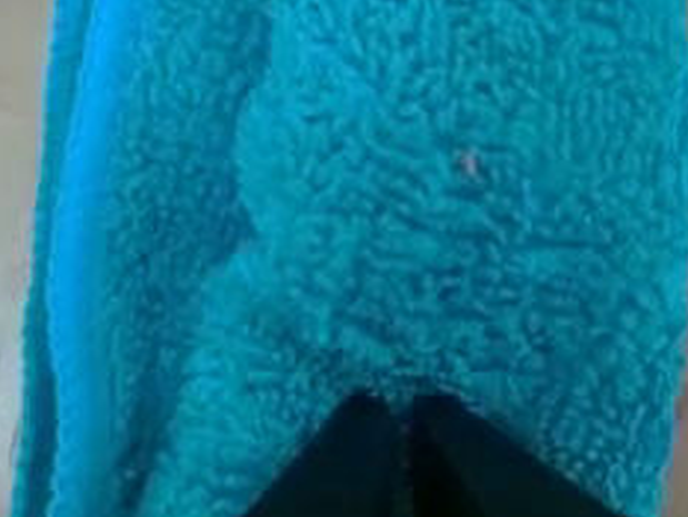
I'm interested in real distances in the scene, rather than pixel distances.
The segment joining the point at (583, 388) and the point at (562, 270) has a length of 0.5 inches.
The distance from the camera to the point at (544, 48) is 4.4 inches.
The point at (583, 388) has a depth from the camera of 4.3 inches.
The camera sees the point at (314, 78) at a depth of 4.4 inches.
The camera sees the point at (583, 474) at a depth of 4.2 inches.
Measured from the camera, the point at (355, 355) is 4.2 inches away.
